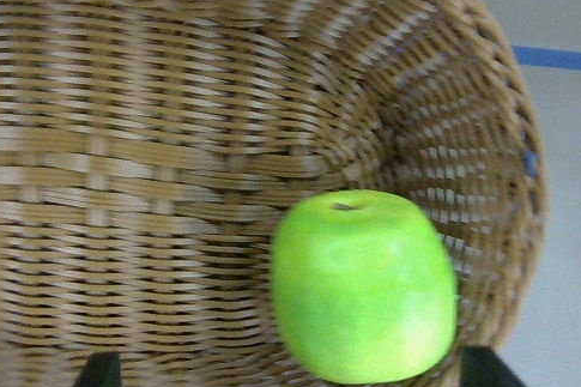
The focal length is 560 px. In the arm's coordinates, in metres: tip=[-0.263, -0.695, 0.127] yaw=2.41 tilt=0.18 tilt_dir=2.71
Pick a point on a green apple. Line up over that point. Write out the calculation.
Green apple: pixel (364, 279)
Going straight down, the gripper lands at: (227, 263)
Error right in the image ≈ 0.045 m
Error up in the image ≈ 0.007 m (measured parallel to the ground, though from here the point appears below the landing spot)
Image right, in the arm's axes = (cos(yaw), sin(yaw)) = (cos(2.41), sin(2.41)) = (-0.744, 0.668)
Image up, in the arm's axes = (-sin(yaw), cos(yaw)) = (-0.668, -0.744)
Move = error right × image right + error up × image up = 0.045 × (-0.744, 0.668) + 0.007 × (-0.668, -0.744) = (-0.038, 0.025) m
Target = tip + move = (-0.263, -0.695) + (-0.038, 0.025) = (-0.301, -0.670) m
Length of the move = √((-0.038)² + 0.025²) = 0.045 m
Lined up to begin with (within 0.02 m)? 0.045 ≥ 0.02, so no
